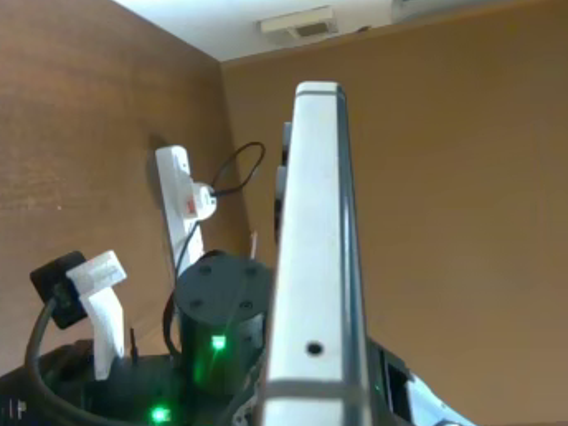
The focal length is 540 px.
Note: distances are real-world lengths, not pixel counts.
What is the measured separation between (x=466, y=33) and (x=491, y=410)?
2.472 feet

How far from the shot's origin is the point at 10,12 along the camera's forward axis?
1.619 ft

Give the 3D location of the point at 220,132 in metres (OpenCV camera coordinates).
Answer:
(-0.125, -0.160, 1.074)

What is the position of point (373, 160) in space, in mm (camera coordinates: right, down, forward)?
(186, -107, 1087)

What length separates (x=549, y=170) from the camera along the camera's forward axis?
99.9 centimetres

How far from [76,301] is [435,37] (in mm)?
919

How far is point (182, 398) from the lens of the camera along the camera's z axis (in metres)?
0.341

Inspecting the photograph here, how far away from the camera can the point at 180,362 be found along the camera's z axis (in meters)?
0.343

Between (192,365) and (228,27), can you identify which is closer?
(192,365)

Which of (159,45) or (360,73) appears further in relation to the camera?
(360,73)

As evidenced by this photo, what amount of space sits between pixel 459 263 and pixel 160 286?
2.027 ft

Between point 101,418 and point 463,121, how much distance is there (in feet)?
2.964

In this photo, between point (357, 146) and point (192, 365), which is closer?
point (192, 365)

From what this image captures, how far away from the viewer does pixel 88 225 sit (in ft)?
1.841

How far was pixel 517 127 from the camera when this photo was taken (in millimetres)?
1010

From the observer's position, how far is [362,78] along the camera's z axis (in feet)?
3.558

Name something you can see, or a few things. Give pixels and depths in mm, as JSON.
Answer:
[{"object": "socket", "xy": [179, 190], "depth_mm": 744}]

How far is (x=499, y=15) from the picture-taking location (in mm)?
1010
